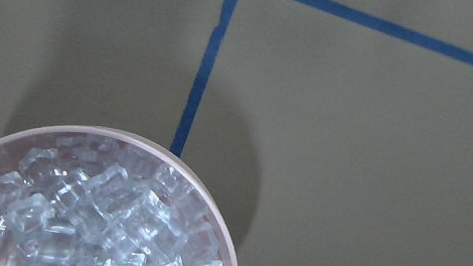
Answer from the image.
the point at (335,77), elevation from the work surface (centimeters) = 0.0
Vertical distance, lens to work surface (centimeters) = 36.2
